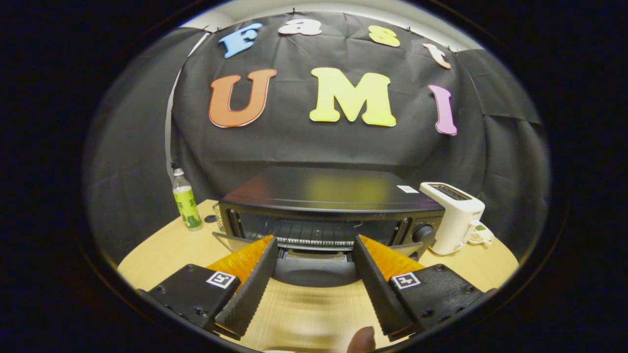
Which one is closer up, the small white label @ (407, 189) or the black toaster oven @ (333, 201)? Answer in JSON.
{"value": "black toaster oven"}
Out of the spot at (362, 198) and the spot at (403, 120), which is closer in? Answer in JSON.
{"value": "spot at (362, 198)"}
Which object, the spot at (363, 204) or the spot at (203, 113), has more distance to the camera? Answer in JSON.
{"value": "spot at (203, 113)"}
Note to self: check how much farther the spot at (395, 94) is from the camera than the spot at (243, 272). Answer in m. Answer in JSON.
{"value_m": 0.446}
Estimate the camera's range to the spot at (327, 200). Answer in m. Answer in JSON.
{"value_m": 0.205}
